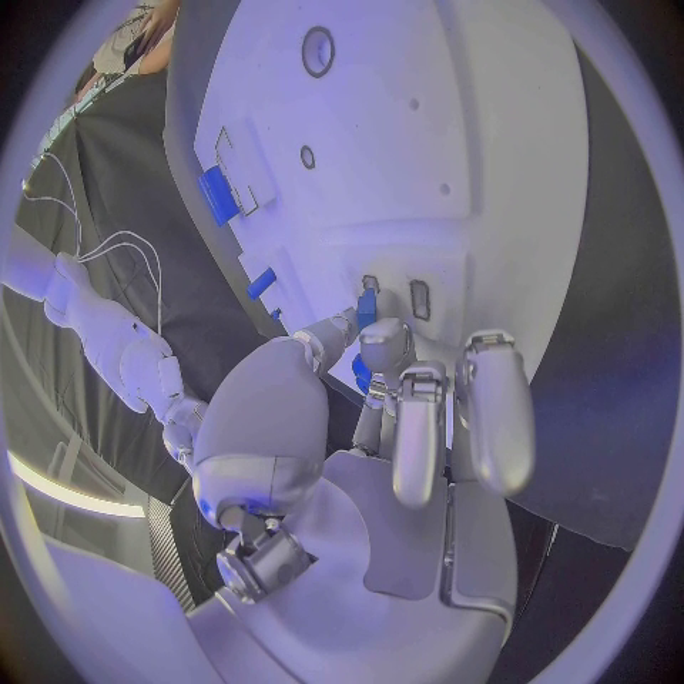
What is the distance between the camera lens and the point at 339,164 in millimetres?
87

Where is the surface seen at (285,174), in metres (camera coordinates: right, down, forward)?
(-0.045, -0.105, 0.122)

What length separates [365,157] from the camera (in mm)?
76

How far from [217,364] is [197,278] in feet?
1.43

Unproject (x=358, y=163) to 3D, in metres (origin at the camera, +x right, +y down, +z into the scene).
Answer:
(0.007, -0.073, 0.080)

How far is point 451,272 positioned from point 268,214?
176 mm

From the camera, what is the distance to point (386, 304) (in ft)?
0.40

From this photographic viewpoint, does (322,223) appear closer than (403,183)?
No

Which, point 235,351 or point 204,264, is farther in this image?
point 235,351

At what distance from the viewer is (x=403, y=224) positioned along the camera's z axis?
0.306 ft

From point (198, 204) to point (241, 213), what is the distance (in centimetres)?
26.1

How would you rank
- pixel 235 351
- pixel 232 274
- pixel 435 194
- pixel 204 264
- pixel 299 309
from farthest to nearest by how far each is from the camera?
pixel 235 351
pixel 204 264
pixel 232 274
pixel 299 309
pixel 435 194

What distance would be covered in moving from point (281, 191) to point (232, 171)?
0.179 feet

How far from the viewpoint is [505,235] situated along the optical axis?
0.201 ft

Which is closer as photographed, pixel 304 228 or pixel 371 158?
pixel 371 158

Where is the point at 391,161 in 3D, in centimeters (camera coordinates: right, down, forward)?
(2.1, -6.6, 7.0)

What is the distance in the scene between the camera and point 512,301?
7.4 centimetres

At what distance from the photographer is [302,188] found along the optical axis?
0.12m

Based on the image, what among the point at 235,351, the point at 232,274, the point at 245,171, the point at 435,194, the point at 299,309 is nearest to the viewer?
the point at 435,194

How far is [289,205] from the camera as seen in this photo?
14.4 centimetres

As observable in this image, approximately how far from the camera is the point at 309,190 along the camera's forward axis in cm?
11.2

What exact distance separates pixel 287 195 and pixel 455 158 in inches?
5.13
